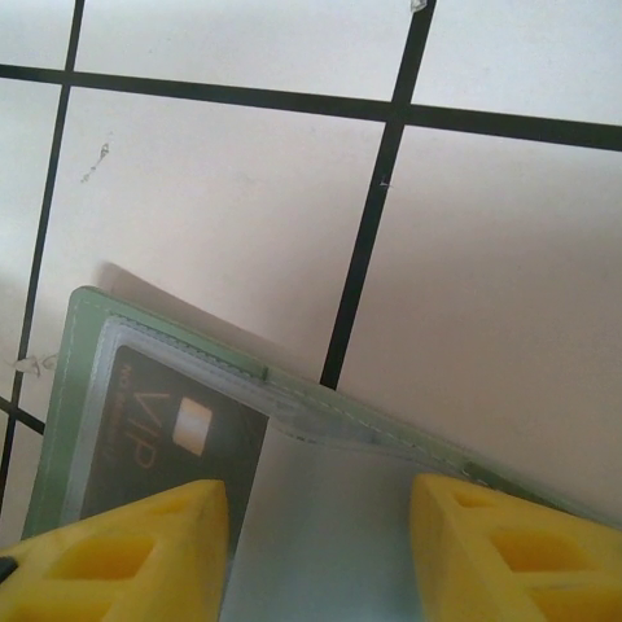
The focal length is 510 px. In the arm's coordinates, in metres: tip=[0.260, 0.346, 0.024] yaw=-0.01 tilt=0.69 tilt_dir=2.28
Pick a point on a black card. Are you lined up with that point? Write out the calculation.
Black card: pixel (171, 433)
Where the gripper would land if it went straight down: (342, 490)
Gap right in the picture ≈ -0.040 m
Gap up in the picture ≈ 0.010 m
Picture right, in the arm's axes = (cos(yaw), sin(yaw)) = (cos(-0.01), sin(-0.01)) = (1.000, -0.010)
Picture up, in the arm's axes = (-sin(yaw), cos(yaw)) = (0.010, 1.000)
Move = gap right × picture right + gap up × picture up = -0.040 × (1.000, -0.010) + 0.010 × (0.010, 1.000) = (-0.040, 0.010) m
Goal = tip + move = (0.260, 0.346) + (-0.040, 0.010) = (0.220, 0.356) m
Distance to move = √((-0.040)² + 0.010²) = 0.041 m
Lined up (within 0.02 m)? 0.041 ≥ 0.02, so no
